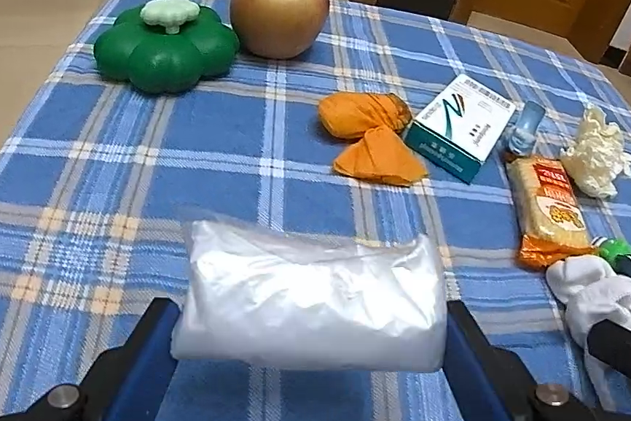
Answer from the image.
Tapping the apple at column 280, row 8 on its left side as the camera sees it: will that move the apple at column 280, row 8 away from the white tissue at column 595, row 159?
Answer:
no
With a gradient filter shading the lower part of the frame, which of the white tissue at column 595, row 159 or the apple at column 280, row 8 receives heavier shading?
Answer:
the white tissue
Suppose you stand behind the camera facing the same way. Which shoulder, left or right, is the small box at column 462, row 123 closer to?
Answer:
right
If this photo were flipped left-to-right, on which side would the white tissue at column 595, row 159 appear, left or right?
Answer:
left
